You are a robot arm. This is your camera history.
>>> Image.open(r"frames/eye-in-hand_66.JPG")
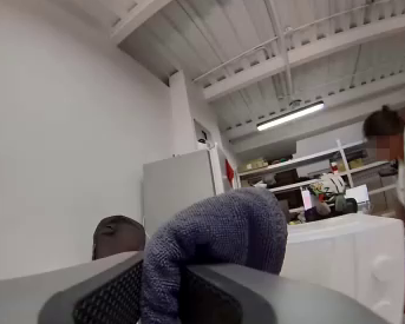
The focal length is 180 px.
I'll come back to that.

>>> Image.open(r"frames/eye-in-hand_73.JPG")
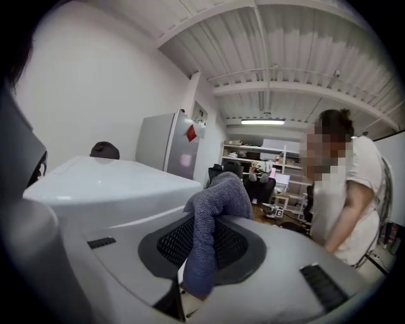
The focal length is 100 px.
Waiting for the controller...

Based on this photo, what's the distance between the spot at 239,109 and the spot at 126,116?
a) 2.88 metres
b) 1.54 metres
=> a)
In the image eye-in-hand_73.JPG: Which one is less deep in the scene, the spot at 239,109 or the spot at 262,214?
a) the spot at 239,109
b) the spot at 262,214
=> b)
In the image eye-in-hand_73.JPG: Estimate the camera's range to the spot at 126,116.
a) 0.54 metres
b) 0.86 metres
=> b)
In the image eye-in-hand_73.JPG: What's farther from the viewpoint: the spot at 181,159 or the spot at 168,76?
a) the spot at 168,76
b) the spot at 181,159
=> a)
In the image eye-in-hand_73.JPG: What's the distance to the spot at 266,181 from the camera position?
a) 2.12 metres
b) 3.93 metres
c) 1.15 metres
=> c)
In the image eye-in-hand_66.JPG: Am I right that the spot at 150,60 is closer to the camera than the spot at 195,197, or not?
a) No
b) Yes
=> a)
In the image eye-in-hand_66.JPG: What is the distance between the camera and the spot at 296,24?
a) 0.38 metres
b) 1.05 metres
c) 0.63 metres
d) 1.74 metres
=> d)
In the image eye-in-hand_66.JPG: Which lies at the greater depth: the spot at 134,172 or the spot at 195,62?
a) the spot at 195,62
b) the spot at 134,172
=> a)
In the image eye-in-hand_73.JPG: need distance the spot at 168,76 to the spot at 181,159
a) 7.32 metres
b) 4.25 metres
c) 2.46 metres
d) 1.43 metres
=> d)
